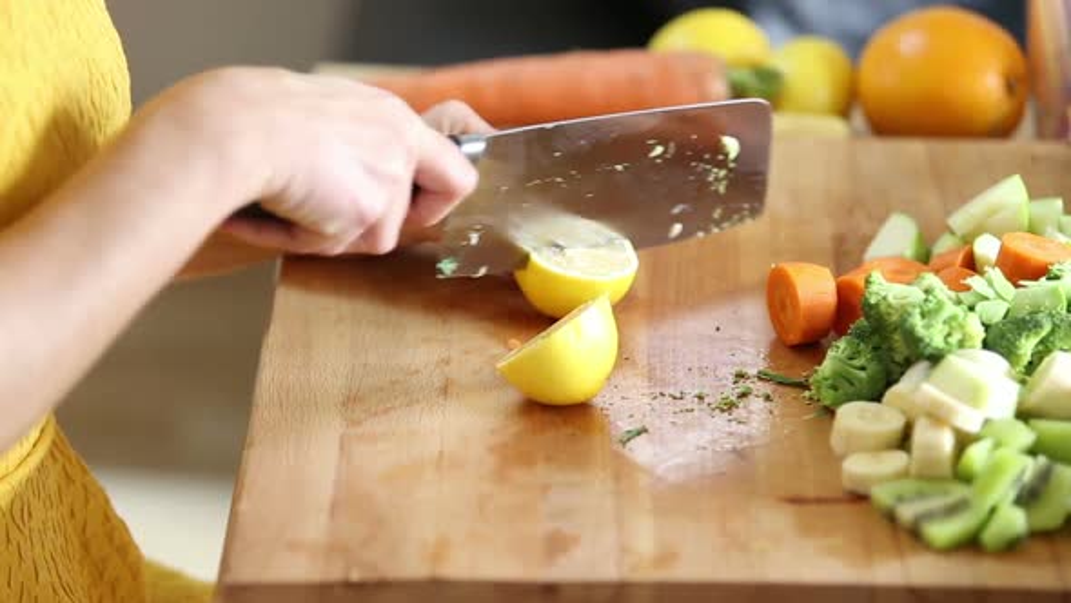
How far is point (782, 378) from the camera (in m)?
0.959
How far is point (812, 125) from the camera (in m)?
1.273
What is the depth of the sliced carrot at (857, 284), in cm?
99.3
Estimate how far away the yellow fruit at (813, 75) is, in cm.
134.1
